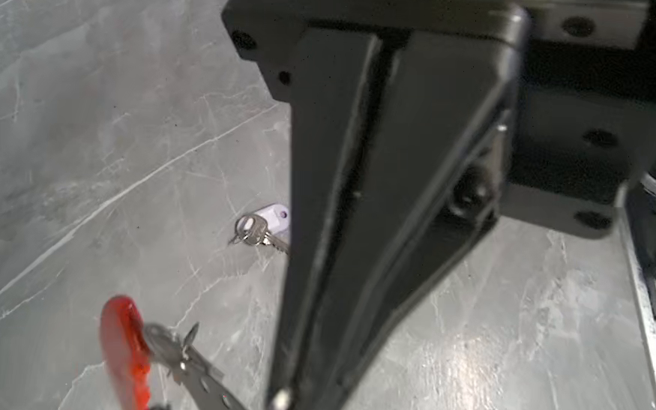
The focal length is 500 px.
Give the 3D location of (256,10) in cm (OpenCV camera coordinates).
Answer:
(-1.9, -4.6, 12.3)

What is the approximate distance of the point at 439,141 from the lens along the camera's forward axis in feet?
0.333

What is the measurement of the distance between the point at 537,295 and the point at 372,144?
0.396 metres

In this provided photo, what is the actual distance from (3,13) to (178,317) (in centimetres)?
36.2

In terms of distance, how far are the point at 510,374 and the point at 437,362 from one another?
5.6cm

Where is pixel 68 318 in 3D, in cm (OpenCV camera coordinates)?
(-19.6, 8.0, 36.1)

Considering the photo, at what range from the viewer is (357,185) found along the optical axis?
111 millimetres

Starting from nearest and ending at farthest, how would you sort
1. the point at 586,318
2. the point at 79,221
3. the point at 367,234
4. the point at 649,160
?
the point at 367,234 < the point at 649,160 < the point at 79,221 < the point at 586,318

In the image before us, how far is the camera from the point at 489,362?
0.426 metres

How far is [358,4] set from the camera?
0.114m

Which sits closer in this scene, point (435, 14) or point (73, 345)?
point (435, 14)

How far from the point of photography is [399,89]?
4.12 inches

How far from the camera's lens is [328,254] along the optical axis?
0.354ft

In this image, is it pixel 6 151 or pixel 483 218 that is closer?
pixel 483 218

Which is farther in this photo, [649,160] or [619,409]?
[619,409]

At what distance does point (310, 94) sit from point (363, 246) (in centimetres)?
3.3

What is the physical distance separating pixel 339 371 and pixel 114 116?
406 millimetres

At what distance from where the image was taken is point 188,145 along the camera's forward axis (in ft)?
1.467

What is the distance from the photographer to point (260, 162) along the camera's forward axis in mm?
456

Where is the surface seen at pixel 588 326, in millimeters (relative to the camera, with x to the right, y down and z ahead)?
(200, 87, 460)

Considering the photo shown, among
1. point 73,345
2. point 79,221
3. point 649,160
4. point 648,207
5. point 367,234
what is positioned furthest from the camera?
point 648,207

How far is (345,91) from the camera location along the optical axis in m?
0.110
